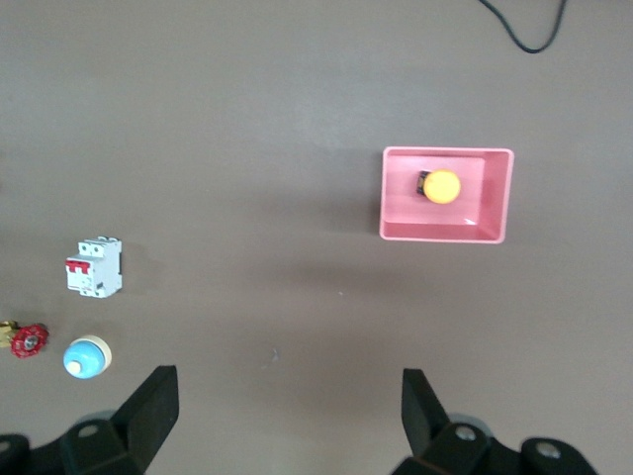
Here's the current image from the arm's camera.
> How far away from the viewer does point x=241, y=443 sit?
61.6 cm
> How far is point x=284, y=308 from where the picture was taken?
56.2 cm
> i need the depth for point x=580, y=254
51.3 cm
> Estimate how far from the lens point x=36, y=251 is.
57.8 cm
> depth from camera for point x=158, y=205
54.7 cm
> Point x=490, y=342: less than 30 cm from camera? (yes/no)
No
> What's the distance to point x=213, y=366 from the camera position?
59.2 cm
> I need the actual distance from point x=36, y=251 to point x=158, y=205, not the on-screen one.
21.5 cm
